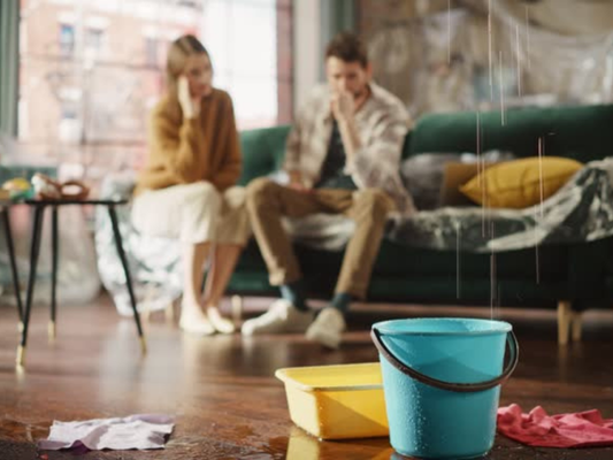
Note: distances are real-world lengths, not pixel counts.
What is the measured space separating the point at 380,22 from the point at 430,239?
3.49 m

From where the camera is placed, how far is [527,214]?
3.06 m

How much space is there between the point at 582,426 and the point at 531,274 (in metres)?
1.46

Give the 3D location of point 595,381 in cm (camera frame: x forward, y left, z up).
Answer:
(225, -66, -35)

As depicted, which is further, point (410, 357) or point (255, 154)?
point (255, 154)

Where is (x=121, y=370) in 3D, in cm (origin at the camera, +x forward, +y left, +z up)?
(248, 47, -36)

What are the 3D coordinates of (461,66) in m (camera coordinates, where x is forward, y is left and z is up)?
(6.44, -1.02, 1.08)

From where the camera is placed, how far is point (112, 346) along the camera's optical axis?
297 centimetres

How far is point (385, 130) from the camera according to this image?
3.47 meters

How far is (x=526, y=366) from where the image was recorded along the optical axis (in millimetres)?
2482

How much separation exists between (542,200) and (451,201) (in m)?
0.54

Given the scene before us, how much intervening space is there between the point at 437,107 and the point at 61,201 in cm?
404

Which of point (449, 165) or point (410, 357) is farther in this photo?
point (449, 165)

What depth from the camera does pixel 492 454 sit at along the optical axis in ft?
5.09

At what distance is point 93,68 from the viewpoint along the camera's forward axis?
205 inches

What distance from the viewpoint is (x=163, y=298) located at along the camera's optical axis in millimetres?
3858

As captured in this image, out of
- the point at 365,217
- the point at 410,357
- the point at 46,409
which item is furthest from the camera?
the point at 365,217

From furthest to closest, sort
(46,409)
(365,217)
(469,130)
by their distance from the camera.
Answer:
1. (469,130)
2. (365,217)
3. (46,409)

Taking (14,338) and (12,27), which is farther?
(12,27)

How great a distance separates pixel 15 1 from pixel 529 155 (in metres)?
2.73

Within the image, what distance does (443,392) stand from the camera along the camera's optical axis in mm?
1467

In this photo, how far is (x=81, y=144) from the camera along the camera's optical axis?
5.17m

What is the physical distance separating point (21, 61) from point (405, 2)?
8.79ft
